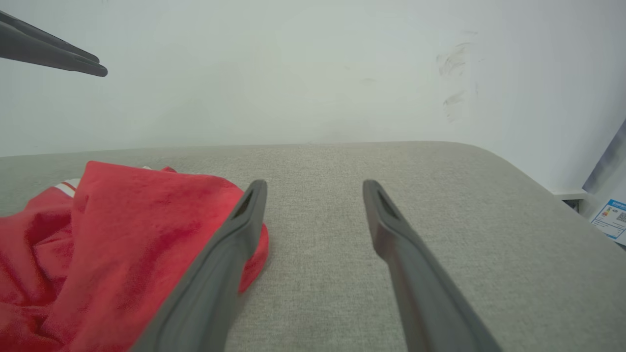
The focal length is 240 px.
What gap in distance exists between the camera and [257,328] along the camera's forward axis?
0.163 m

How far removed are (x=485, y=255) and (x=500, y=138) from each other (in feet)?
1.834

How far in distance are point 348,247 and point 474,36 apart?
1.831ft

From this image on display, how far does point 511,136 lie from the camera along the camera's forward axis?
0.617 meters

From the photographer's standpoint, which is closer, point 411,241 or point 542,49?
point 411,241

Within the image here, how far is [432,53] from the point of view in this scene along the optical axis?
514 mm

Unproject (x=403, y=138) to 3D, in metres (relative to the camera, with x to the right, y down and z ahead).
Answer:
(0.235, -0.098, 0.618)

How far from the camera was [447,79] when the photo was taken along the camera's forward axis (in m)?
0.542

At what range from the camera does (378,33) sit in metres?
0.494

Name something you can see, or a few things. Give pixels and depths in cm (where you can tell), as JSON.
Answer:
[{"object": "pale wall", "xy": [293, 72], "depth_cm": 53.3}, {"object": "printed label", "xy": [611, 219]}]

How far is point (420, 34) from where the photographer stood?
0.494 metres

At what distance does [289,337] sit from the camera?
15.9cm

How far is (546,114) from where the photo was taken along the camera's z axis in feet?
1.923

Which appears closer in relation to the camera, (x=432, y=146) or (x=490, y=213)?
(x=490, y=213)

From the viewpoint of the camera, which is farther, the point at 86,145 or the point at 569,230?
the point at 86,145

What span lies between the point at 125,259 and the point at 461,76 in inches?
26.25

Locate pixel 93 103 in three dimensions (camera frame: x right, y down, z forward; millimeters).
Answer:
(-540, -177, 560)

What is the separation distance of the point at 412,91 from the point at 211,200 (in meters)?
0.520
